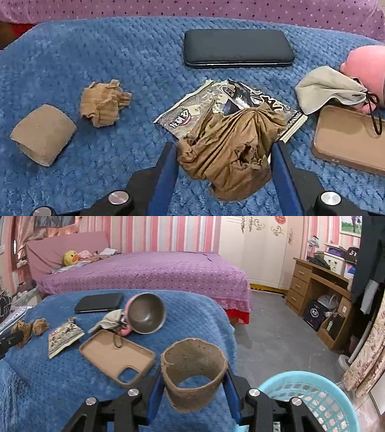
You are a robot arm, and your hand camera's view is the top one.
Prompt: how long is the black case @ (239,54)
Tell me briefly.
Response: Estimated 6.1 inches.

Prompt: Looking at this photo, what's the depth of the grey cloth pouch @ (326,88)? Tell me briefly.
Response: Approximately 11.4 inches.

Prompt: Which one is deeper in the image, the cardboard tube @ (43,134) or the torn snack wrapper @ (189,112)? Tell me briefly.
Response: I'd go with the torn snack wrapper.

